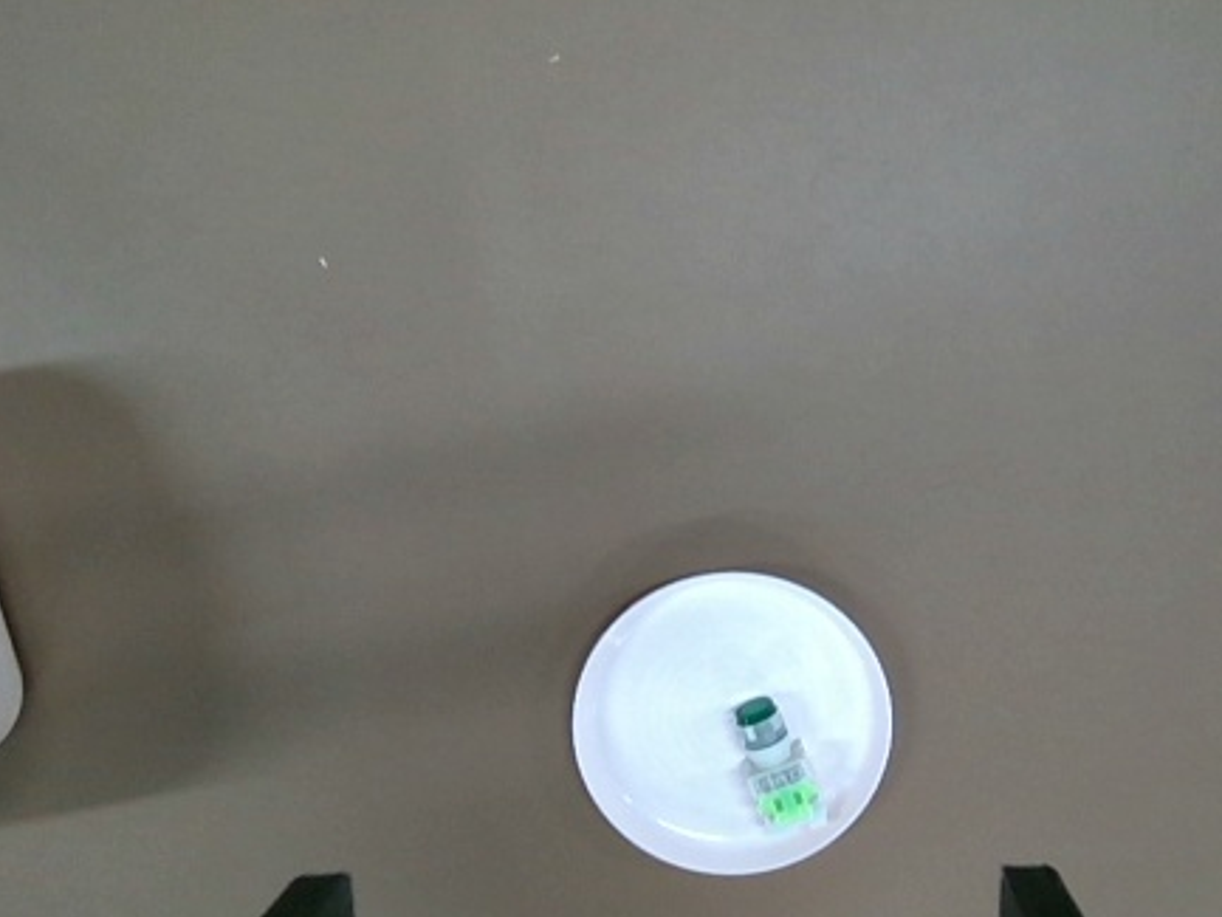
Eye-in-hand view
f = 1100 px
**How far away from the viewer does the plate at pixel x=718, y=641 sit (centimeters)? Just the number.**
63.5

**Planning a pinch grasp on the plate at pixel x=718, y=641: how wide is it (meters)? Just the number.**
0.184

